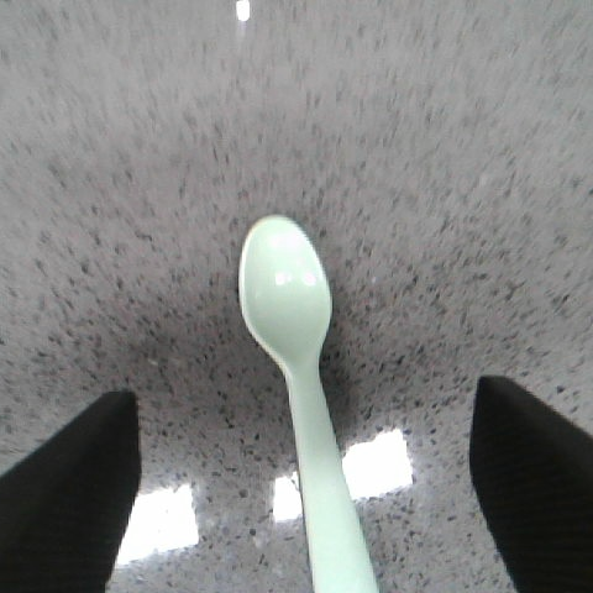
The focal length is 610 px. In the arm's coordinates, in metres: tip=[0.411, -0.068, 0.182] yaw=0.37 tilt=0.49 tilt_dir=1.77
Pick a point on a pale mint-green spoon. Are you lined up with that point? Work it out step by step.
Pale mint-green spoon: at (284, 290)
Spot straight below the gripper: (268, 381)
Offset right in the image ≈ 0.004 m
Offset up in the image ≈ 0.034 m
Image right, in the arm's axes = (cos(yaw), sin(yaw)) = (cos(0.37), sin(0.37)) = (0.932, 0.362)
Image up, in the arm's axes = (-sin(yaw), cos(yaw)) = (-0.362, 0.932)
Move = offset right × image right + offset up × image up = 0.004 × (0.932, 0.362) + 0.034 × (-0.362, 0.932) = (-0.009, 0.033) m
Target = tip + move = (0.411, -0.068) + (-0.009, 0.033) = (0.402, -0.035) m
Distance to move = √((-0.009)² + 0.033²) = 0.034 m
Lined up (within 0.02 m)? 0.034 ≥ 0.02, so no
